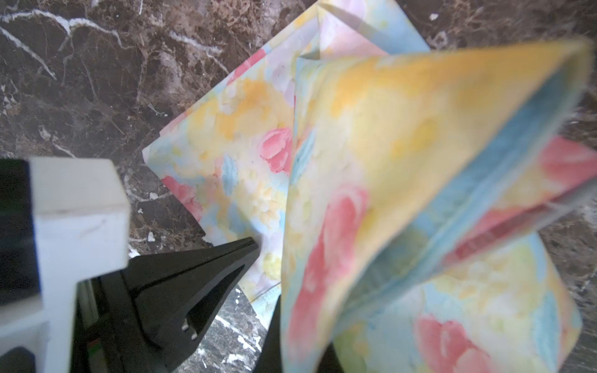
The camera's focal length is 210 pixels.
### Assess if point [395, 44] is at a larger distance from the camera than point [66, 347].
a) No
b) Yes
b) Yes

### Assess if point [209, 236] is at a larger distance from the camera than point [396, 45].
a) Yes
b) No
a) Yes

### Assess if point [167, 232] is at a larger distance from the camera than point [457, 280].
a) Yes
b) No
a) Yes

